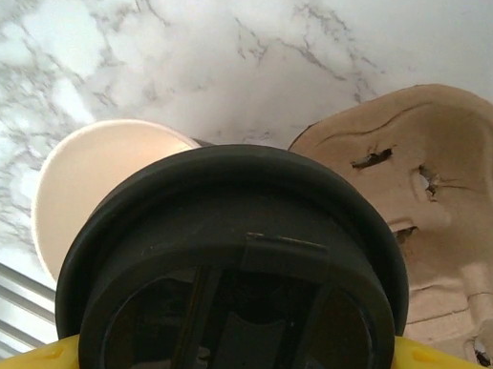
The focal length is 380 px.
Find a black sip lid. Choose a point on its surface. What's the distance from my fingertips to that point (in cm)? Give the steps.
Where the fingertips would meet: pixel (236, 358), depth: about 9.3 cm
Black sip lid: pixel (232, 286), depth: about 7.4 cm
Ahead = object depth - fingertip depth = 7.4 - 9.3 = -1.9 cm
Right of the fingertips: about -0.1 cm
Down from the fingertips: about -2.2 cm
Total distance = sqrt(ahead^2 + right^2 + down^2) = sqrt((-1.9)^2 + (-0.1)^2 + (-2.2)^2) = 2.9 cm
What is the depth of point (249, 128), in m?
0.236
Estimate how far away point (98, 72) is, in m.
0.245
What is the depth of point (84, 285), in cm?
8.9
